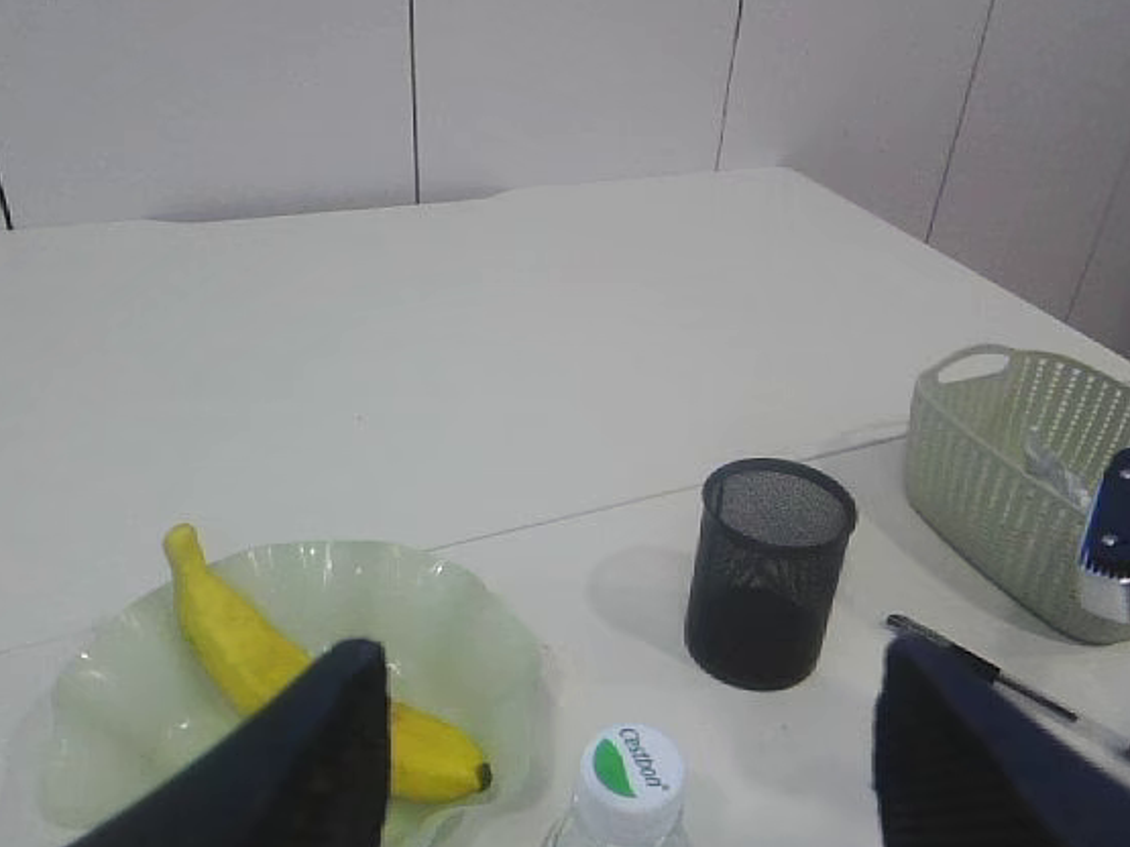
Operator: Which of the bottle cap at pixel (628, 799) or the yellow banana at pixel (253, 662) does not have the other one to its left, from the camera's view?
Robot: the yellow banana
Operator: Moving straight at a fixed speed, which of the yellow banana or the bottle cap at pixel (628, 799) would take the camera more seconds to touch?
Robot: the yellow banana
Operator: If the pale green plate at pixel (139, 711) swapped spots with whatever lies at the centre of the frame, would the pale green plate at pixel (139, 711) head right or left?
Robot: right
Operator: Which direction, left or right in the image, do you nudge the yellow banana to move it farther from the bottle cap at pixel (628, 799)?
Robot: left
